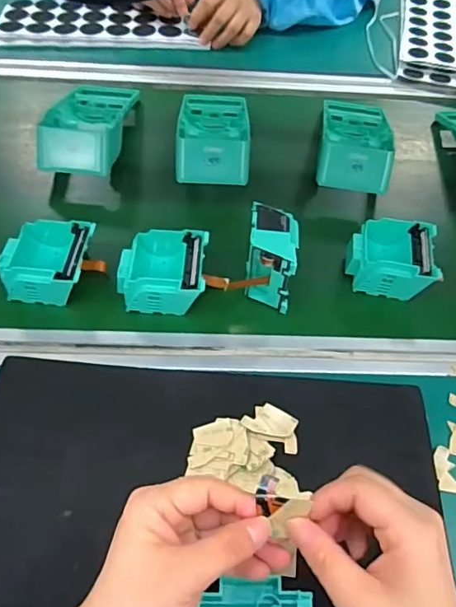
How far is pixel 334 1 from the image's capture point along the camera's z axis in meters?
0.798

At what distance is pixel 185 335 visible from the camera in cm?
45.4

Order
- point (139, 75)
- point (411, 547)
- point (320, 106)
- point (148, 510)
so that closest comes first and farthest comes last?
point (411, 547)
point (148, 510)
point (320, 106)
point (139, 75)

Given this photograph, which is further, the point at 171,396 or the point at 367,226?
the point at 367,226

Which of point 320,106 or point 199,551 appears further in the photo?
point 320,106

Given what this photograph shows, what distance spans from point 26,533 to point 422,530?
0.850 ft

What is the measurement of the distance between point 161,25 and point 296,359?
22.36 inches

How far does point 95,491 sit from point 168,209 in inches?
12.18

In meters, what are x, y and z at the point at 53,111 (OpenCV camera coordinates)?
(-0.201, -0.220, 0.593)

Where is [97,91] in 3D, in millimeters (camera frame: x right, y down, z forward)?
(-166, -270, 656)

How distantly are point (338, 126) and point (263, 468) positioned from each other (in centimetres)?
44.2

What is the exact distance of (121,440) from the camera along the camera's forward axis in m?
0.383

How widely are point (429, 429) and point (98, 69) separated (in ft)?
2.100

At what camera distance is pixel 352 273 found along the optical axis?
495 mm

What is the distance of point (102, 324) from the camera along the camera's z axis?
0.464 m

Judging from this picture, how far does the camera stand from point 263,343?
0.456 metres

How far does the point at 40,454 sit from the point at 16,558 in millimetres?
70

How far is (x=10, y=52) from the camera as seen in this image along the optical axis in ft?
2.376

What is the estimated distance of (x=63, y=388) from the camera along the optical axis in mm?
403

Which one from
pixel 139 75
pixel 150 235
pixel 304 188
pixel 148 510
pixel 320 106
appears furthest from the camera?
pixel 139 75

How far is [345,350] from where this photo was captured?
0.454 meters

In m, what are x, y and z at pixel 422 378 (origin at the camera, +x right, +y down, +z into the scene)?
(0.169, 0.066, 0.434)

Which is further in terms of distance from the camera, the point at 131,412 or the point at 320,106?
the point at 320,106
